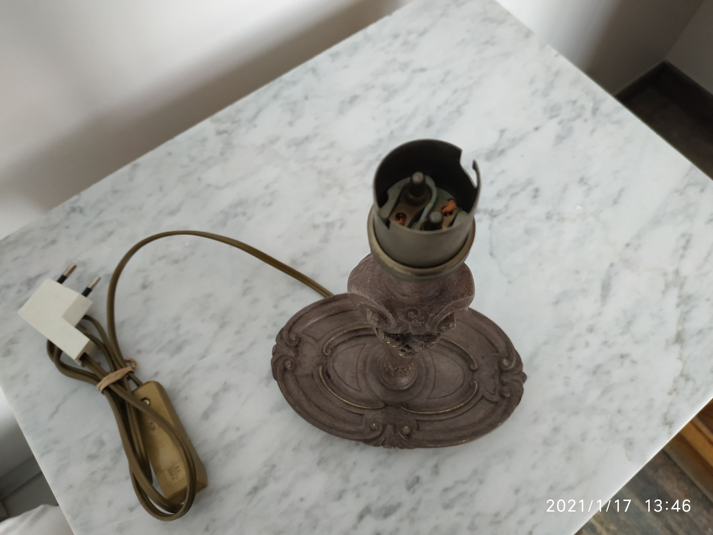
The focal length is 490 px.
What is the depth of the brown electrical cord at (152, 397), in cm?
30.0
